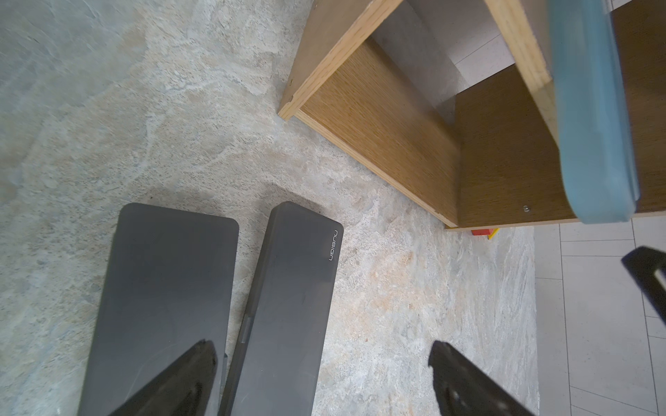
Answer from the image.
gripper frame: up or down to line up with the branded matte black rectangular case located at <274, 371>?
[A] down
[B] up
A
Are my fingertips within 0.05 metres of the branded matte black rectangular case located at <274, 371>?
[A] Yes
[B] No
B
